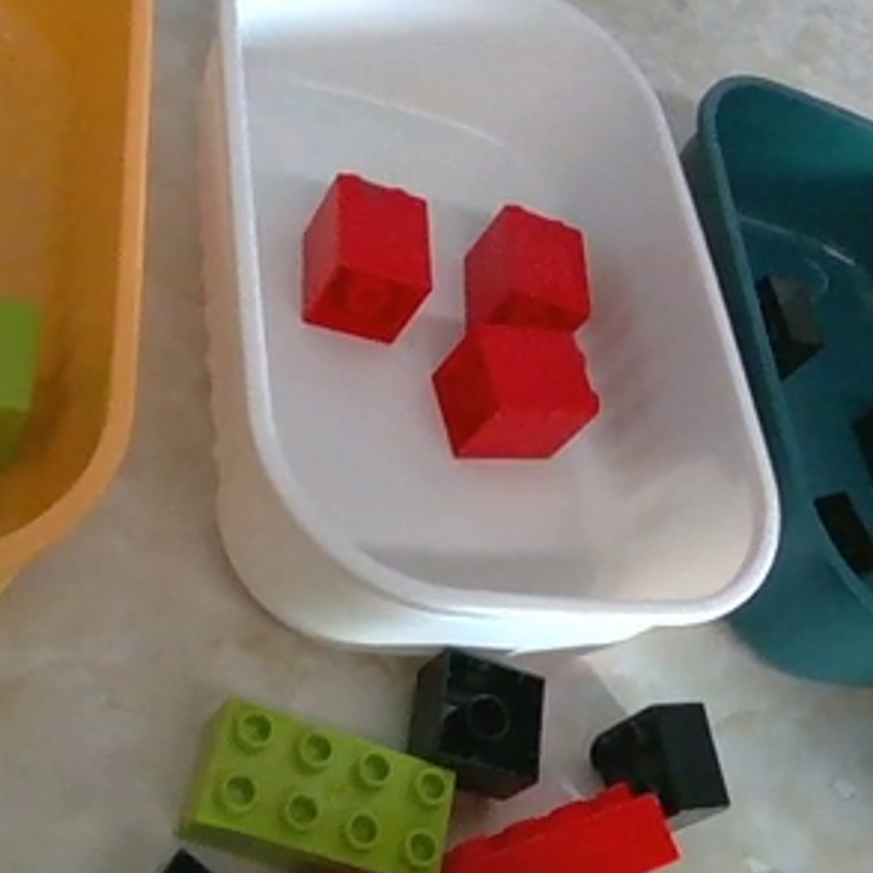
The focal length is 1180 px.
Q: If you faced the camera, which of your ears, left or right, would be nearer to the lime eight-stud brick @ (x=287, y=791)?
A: Right.
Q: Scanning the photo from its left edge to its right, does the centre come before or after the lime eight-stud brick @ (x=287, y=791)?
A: After.
